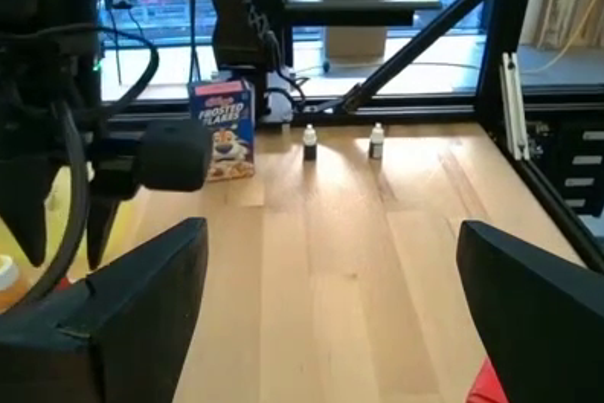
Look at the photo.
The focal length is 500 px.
Q: Would you say the end effector should go up or down, in its camera view, to point directly at the yellow bottle at <0, 281>?
A: down
Q: find the forward offset of the yellow bottle at <0, 281> from the fingertips along the gripper's pointing direction
No need to be exact.
A: 21 centimeters
Q: Looking at the gripper, is the yellow bottle at <0, 281> off to its left or its right?
A: left
